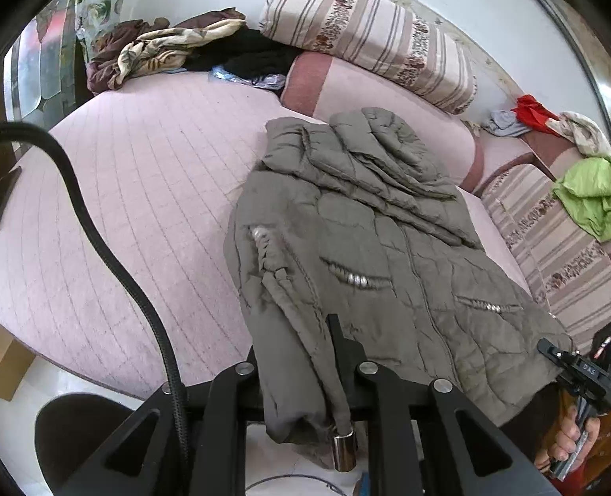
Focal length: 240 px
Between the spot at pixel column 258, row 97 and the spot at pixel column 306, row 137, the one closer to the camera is the spot at pixel column 306, row 137.
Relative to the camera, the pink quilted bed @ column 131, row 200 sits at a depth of 0.261 meters.
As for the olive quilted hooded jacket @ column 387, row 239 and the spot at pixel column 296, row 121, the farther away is the spot at pixel column 296, row 121.
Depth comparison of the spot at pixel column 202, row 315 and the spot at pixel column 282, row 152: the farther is the spot at pixel column 282, row 152.
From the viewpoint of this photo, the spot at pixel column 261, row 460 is 0.150 meters away.
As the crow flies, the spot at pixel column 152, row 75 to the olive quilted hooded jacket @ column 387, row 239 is 0.813 meters.
